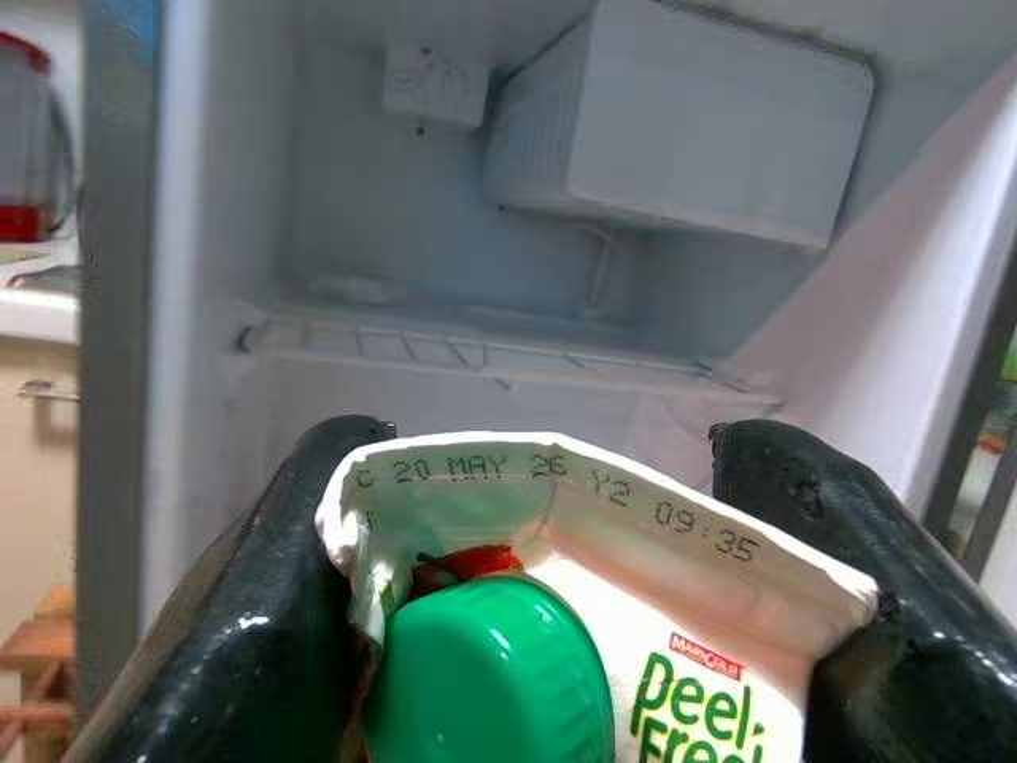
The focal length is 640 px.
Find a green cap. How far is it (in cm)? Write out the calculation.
Position in the image: (493, 676)
Edge pixels: (380, 670), (603, 670)
Size in the image = 603 - 380 = 223 px
Physical size ≈ 2.2 cm
Distance = focal length * physical size / size in the image = 640 * 2.2 / 223 = 6.3 cm
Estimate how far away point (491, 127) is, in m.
0.552
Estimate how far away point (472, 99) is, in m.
0.520
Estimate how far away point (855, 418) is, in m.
0.378
